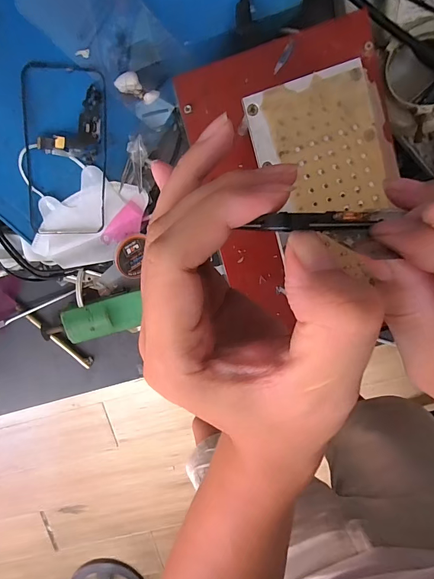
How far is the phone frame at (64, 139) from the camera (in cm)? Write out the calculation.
Endpoints: (63, 62), (62, 233)
Real size ~ 16.5 cm
Size in pixels = sqrt((63 - 62)**2 + (233 - 62)**2) = 171 px
Focal length ~ 350 px
Distance from the camera = focal length * real size / size in pixels = 350 * 16.5 / 171 = 33.8 cm
